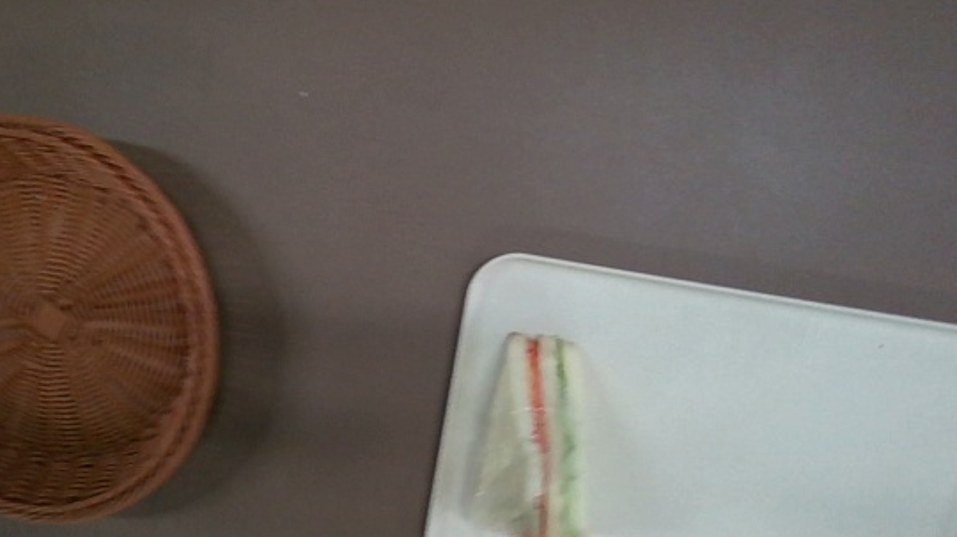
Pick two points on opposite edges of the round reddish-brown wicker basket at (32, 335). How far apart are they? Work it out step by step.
True span ~ 28.8 cm
Edge pixels: (30, 117), (30, 518)
Span in the image = 518 - 117 = 401 px
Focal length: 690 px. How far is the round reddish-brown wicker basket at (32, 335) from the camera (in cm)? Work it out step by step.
Depth = focal length * true span / span in the image = 690 * 28.8 / 401 = 49.6 cm
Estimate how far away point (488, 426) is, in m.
0.51
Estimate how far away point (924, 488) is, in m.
0.47
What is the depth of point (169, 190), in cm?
50.6
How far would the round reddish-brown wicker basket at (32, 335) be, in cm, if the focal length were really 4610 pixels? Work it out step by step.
Depth = focal length * true span / span in the image = 4610 * 28.8 / 401 = 331.1 cm
